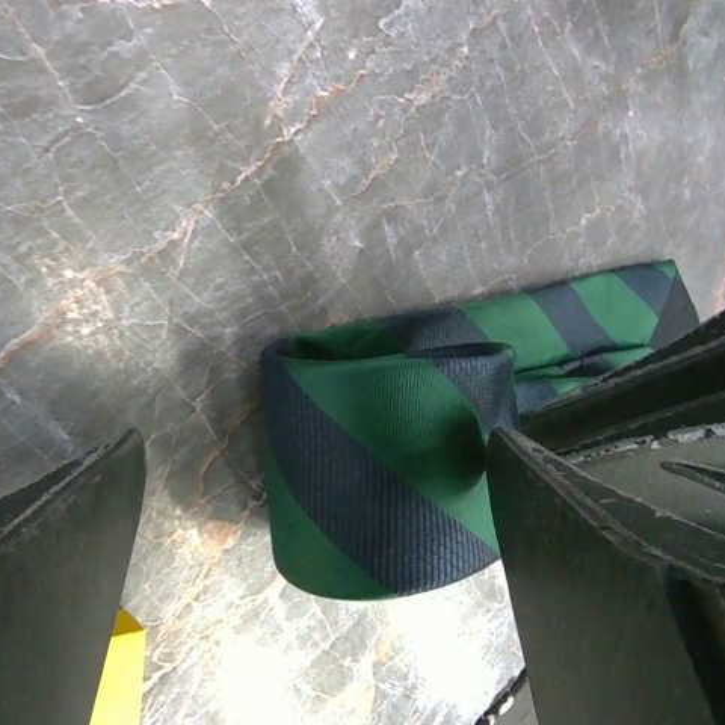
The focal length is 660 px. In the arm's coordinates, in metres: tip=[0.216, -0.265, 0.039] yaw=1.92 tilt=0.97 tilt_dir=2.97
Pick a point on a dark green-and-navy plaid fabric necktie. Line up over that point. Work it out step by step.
Dark green-and-navy plaid fabric necktie: at (390, 391)
Where the gripper would land: (314, 446)
Error right in the image ~ 0.007 m
Error up in the image ~ 0.013 m
Image right, in the arm's axes = (cos(yaw), sin(yaw)) = (cos(1.92), sin(1.92)) = (-0.342, 0.940)
Image up, in the arm's axes = (-sin(yaw), cos(yaw)) = (-0.940, -0.342)
Move = error right * image right + error up * image up = 0.007 * (-0.342, 0.940) + 0.013 * (-0.940, -0.342) = (-0.015, 0.002) m
Goal = tip + move = (0.216, -0.265) + (-0.015, 0.002) = (0.201, -0.263) m
Distance to move = sqrt((-0.015)**2 + 0.002**2) = 0.015 m
Lined up before the move (within 0.02 m)? 0.015 < 0.02, so yes
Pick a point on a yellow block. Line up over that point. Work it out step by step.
Yellow block: at (123, 687)
Where the gripper would land: (314, 446)
Error right in the image ~ -0.040 m
Error up in the image ~ -0.054 m
Image right, in the arm's axes = (cos(yaw), sin(yaw)) = (cos(1.92), sin(1.92)) = (-0.342, 0.940)
Image up, in the arm's axes = (-sin(yaw), cos(yaw)) = (-0.940, -0.342)
Move = error right * image right + error up * image up = -0.040 * (-0.342, 0.940) + (-0.054) * (-0.940, -0.342) = (0.064, -0.019) m
Goal = tip + move = (0.216, -0.265) + (0.064, -0.019) = (0.280, -0.284) m
Distance to move = sqrt(0.064**2 + (-0.019)**2) = 0.067 m
Lined up before the move (within 0.02 m)? 0.067 >= 0.02, so no
